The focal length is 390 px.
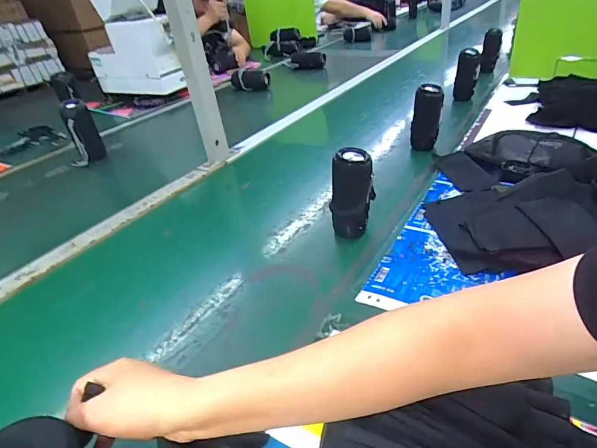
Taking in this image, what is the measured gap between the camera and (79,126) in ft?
3.218

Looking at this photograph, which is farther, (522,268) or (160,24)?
(160,24)

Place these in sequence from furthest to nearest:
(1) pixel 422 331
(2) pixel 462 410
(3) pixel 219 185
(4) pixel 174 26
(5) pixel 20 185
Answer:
1. (5) pixel 20 185
2. (3) pixel 219 185
3. (4) pixel 174 26
4. (2) pixel 462 410
5. (1) pixel 422 331

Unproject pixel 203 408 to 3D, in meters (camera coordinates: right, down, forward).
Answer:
(-0.069, 0.136, 0.295)

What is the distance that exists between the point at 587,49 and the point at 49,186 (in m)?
1.778

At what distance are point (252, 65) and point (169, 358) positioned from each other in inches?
56.74

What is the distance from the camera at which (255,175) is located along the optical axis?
0.884 meters

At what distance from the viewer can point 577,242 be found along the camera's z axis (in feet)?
1.620

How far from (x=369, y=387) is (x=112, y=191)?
39.08 inches

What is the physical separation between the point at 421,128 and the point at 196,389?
0.749 m

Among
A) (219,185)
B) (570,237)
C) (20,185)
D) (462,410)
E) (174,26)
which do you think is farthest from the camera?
(20,185)

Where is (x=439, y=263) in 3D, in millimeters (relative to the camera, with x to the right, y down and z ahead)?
(212, 60, 568)

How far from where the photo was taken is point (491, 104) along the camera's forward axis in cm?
101.7

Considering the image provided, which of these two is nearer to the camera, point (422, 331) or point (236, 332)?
point (422, 331)

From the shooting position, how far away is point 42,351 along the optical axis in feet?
1.862

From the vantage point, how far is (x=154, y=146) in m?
1.145

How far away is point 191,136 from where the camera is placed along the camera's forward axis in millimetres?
1147

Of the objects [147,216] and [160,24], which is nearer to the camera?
[147,216]

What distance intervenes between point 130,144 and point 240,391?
986 millimetres

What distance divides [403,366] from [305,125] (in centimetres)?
94.0

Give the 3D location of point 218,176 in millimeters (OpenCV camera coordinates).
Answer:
(-173, -105, 884)

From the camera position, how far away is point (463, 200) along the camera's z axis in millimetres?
664

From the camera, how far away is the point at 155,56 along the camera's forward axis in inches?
48.83
